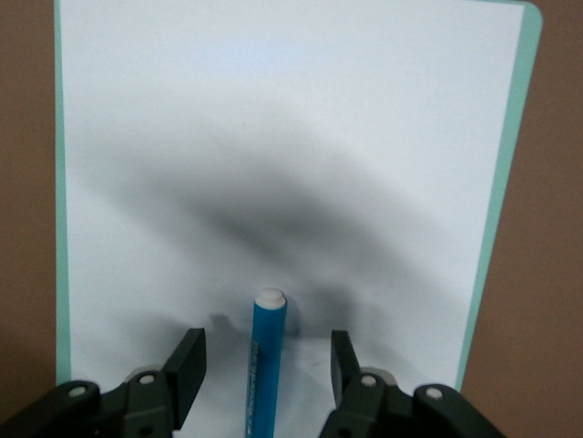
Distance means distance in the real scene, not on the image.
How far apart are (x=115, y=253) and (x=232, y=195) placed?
0.222ft

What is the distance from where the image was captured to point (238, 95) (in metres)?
0.165

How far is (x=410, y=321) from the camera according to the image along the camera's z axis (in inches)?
7.27

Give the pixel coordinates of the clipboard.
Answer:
(273, 136)

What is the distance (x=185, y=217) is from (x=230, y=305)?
0.167ft

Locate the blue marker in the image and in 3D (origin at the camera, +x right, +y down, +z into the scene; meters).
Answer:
(264,365), at (-0.015, 0.072, 0.176)

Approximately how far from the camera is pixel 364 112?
167 mm

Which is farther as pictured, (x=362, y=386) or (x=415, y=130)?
(x=415, y=130)

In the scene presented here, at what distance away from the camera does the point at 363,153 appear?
0.170 m

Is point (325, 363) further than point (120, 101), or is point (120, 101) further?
point (325, 363)

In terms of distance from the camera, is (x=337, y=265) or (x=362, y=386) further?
(x=337, y=265)

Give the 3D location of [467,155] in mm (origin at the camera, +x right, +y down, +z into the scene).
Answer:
(84, -32, 170)

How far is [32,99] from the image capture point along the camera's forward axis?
16.7 cm

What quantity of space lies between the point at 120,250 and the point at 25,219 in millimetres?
50

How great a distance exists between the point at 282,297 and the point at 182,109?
0.104 meters

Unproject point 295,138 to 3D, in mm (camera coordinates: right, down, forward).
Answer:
(1, -39, 169)

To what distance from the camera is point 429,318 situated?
0.185 meters

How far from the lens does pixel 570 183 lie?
0.571ft

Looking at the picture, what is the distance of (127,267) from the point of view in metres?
0.180
